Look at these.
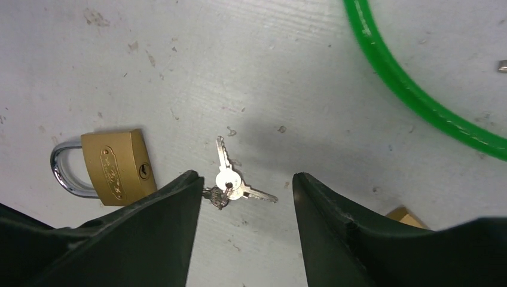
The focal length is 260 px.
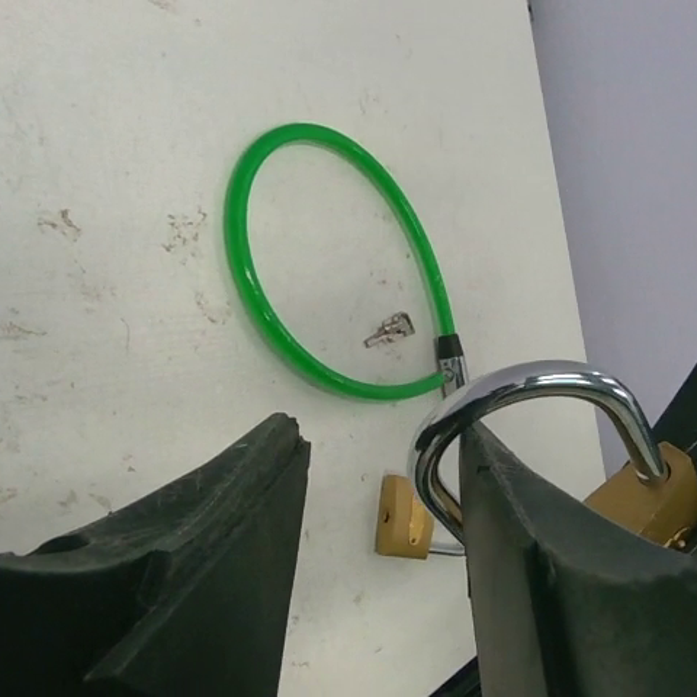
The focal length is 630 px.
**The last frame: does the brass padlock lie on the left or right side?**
right

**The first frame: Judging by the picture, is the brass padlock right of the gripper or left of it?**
left

